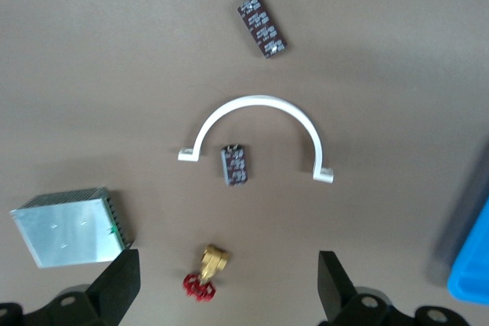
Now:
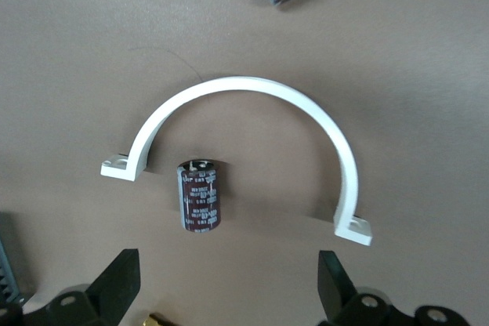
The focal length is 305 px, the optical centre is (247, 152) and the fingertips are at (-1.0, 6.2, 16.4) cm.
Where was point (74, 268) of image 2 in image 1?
[158, 220]
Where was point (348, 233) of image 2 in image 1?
[320, 177]
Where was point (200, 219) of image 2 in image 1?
[237, 178]
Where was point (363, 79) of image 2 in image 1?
[319, 90]
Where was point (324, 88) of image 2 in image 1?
[298, 97]
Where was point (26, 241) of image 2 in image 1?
[128, 207]
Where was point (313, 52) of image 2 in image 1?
[290, 79]
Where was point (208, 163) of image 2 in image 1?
[238, 145]
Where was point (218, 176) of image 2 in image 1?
[244, 153]
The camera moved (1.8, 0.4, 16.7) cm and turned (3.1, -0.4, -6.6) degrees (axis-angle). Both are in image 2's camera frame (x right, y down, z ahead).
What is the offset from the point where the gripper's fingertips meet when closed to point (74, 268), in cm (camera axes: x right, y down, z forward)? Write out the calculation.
Match in image 1: (158, 220)
Lens distortion: small
Without the rotation = (158, 220) rotated by (-3.1, 0.4, 6.6) degrees = (151, 227)
Disparity in x = 151 − 74 = 77 px
Pixels from centre = 151 − 247 = -96 px
Depth = (focal length × move right − pixels from centre × move ahead) / disparity = (305 × 1.8 − (-96) × 16.7) / 77 = (549 − (-1603.2)) / 77 = 2152.2 / 77 = 28.0 cm
Right of the camera ≈ -16.2 cm
Down from the camera ≈ 10.8 cm
Offset = (right, down, depth) − fingertips = (-16.2, 10.8, 28.0) − (-1.0, 6.2, 16.4) = (-15.2, 4.6, 11.6) cm
Between the fingers? no
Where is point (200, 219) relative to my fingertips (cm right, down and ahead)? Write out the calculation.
Match in image 1: (237, 178)
Lens distortion: small
Without the rotation = (237, 178) rotated by (-3.1, 0.4, 6.6) degrees = (235, 193)
Disparity in x = 235 − 200 = 35 px
Pixels from centre = 235 − 247 = -12 px
Depth = (focal length × move right − pixels from centre × move ahead) / disparity = (305 × 1.8 − (-12) × 16.7) / 35 = (549 − (-200.4)) / 35 = 749.4 / 35 = 21.4 cm
Right of the camera = (x − centre x) × depth / focal length = (200 − 247) × 21.4 / 305 = -3.3 cm
Down from the camera = (y − centre y) × depth / focal length = (219 − 152) × 21.4 / 305 = 4.7 cm
Offset = (right, down, depth) − fingertips = (-3.3, 4.7, 21.4) − (-1.0, 6.2, 16.4) = (-2.3, -1.5, 5.0) cm
Between the fingers? no
